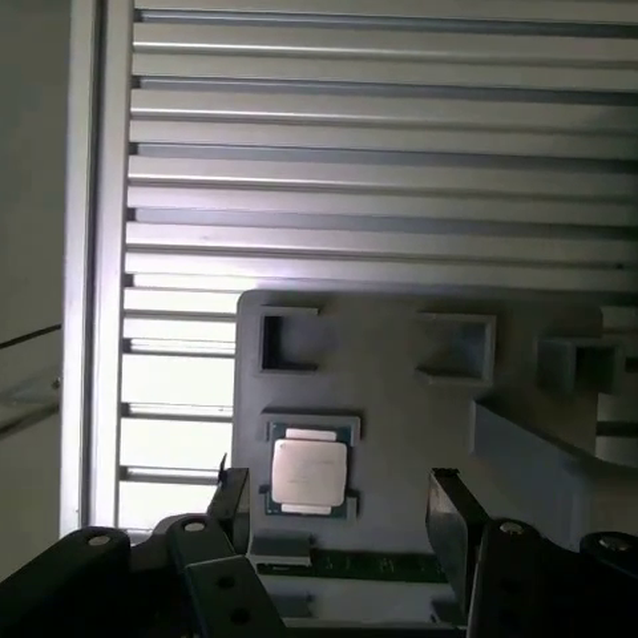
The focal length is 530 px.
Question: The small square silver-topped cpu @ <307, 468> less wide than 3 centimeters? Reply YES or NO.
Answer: NO

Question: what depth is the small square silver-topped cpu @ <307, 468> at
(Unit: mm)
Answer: 299 millimeters

